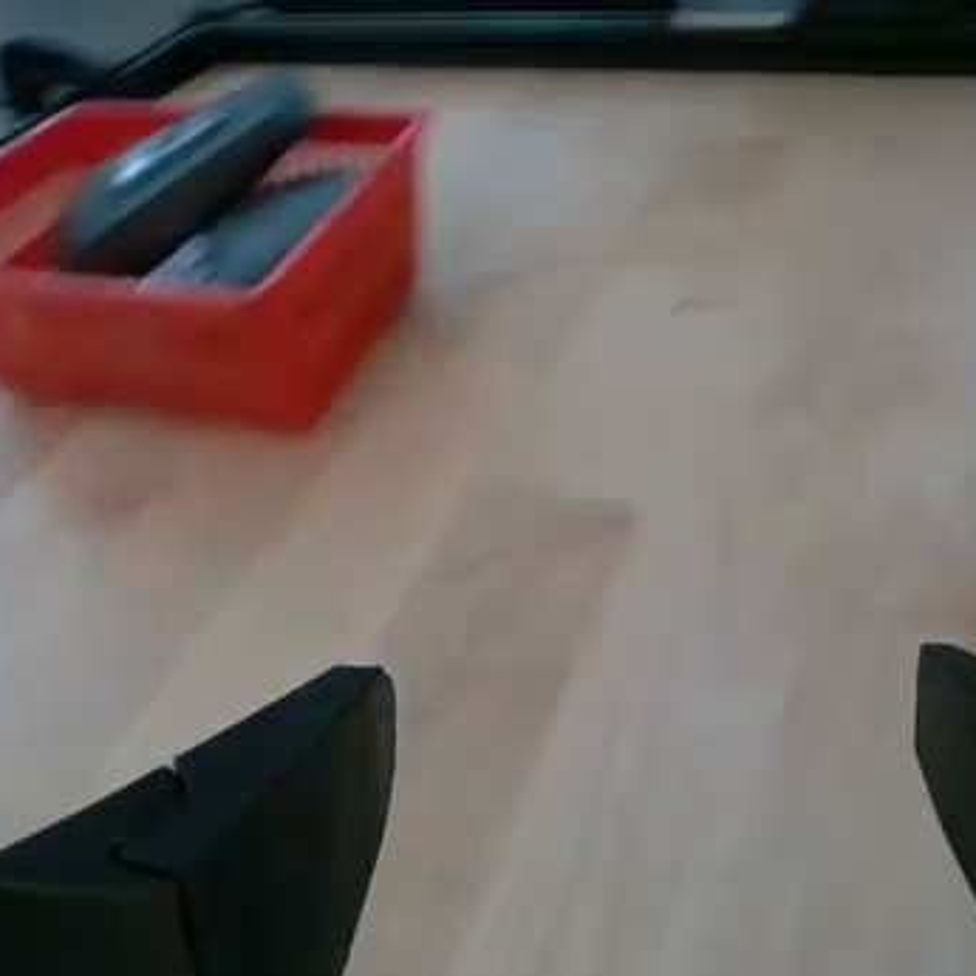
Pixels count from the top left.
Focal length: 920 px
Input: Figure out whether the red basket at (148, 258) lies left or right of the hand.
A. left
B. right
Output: A. left
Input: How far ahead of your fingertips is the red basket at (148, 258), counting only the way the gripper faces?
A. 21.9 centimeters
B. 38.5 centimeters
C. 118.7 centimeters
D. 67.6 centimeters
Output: A. 21.9 centimeters
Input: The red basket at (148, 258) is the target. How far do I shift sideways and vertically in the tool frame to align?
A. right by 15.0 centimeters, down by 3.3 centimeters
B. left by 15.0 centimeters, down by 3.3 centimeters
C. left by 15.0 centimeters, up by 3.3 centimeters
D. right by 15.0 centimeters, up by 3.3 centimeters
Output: C. left by 15.0 centimeters, up by 3.3 centimeters
